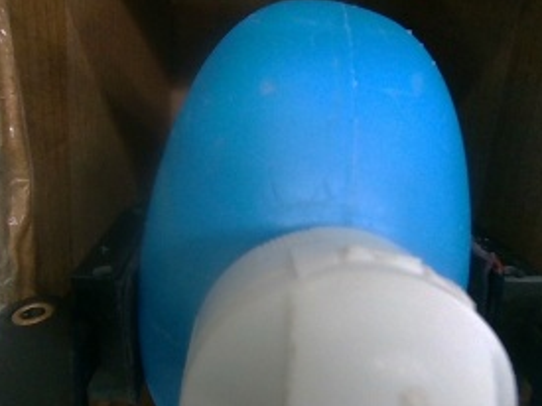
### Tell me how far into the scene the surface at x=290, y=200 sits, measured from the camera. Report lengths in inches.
The depth is 2.7 in.

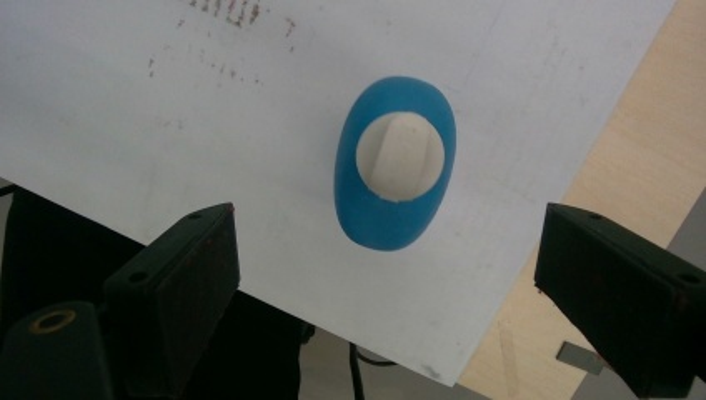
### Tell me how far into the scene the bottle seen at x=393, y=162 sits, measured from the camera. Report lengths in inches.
The depth is 5.0 in.

